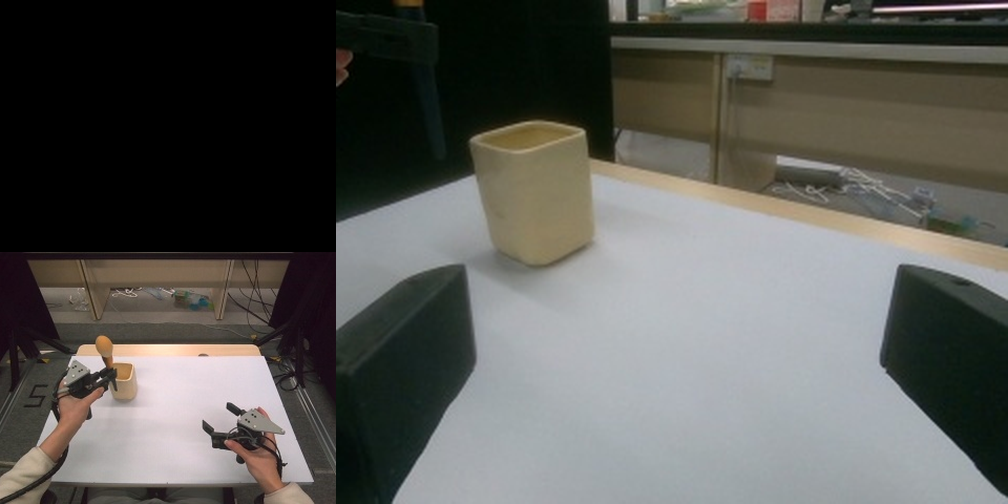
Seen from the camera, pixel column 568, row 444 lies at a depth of 245 mm.
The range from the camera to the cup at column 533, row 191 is 363 mm.
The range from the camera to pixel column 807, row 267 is 405 mm.
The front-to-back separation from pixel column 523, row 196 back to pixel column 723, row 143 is 1477 mm.
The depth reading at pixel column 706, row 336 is 324 mm.
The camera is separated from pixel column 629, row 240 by 450 mm.
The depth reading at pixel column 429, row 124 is 312 mm.
